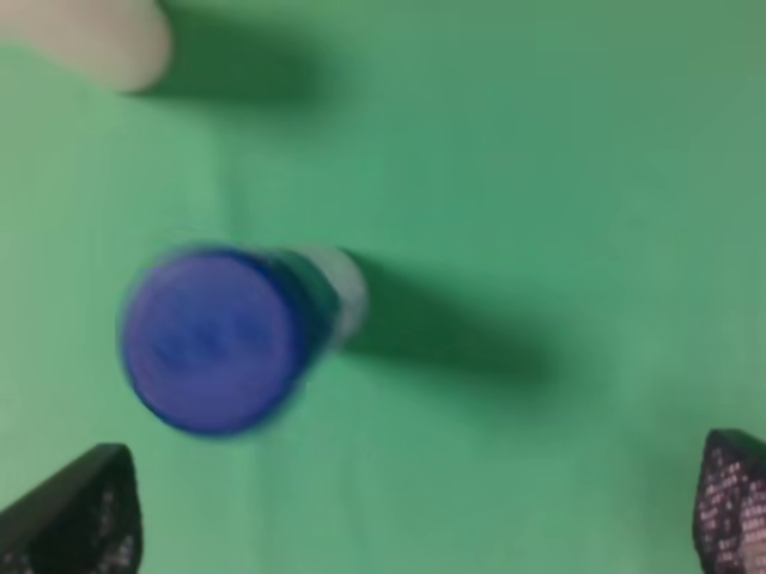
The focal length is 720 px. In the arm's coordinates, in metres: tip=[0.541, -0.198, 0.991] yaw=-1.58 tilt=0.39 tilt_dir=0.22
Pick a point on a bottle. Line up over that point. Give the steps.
Bottle: pixel (115, 42)
Going straight down, the gripper lands at: (430, 347)
Gap right in the picture ≈ -0.129 m
Gap up in the picture ≈ 0.131 m
Picture right, in the arm's axes = (cos(yaw), sin(yaw)) = (cos(-1.58), sin(-1.58)) = (-0.009, -1.000)
Picture up, in the arm's axes = (-sin(yaw), cos(yaw)) = (1.000, -0.009)
Move = gap right * picture right + gap up * picture up = -0.129 * (-0.009, -1.000) + 0.131 * (1.000, -0.009) = (0.132, 0.128) m
Goal = tip + move = (0.541, -0.198) + (0.132, 0.128) = (0.673, -0.070) m
Distance to move = sqrt(0.132^2 + 0.128^2) = 0.184 m
Lined up before the move (within 0.02 m)? 0.184 >= 0.02, so no
